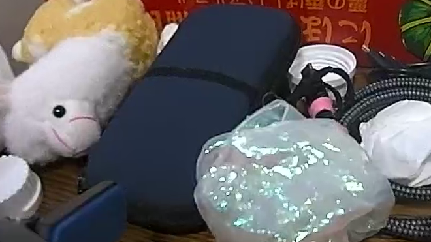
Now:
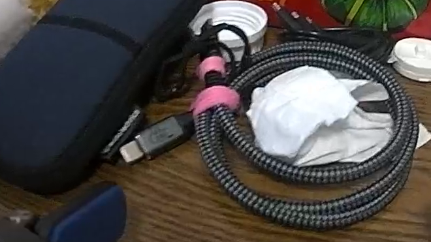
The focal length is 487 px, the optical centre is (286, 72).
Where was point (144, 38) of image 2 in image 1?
[257, 83]
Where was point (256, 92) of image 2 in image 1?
[363, 126]
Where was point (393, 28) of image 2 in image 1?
out of view
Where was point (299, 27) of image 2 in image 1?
[388, 65]
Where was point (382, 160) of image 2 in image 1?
out of view
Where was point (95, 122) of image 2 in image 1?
hidden
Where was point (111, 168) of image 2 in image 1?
hidden
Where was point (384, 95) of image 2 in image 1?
out of view
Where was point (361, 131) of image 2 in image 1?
out of view
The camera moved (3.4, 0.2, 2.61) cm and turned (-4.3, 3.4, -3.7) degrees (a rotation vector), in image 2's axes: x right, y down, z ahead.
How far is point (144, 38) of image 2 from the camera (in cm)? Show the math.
Same point in image 1: (257, 83)
Lens distortion: too large to triangulate
Depth by eye ≈ 20.4 cm
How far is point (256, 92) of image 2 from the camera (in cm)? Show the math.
Same point in image 1: (363, 126)
Lens distortion: small
Without the rotation = (363, 126) rotated by (4.3, -3.4, 3.7) degrees = (331, 93)
Disparity in x = 331 - 256 = 75 px
Pixels from centre = 331 - 286 = 45 px
Depth = (focal length × move right - pixels from centre × move ahead) / disparity = (487 × 3.4 - 45 × 2.61) / 75 = (1655.8 - 117.45) / 75 = 1538.35 / 75 = 20.5 cm
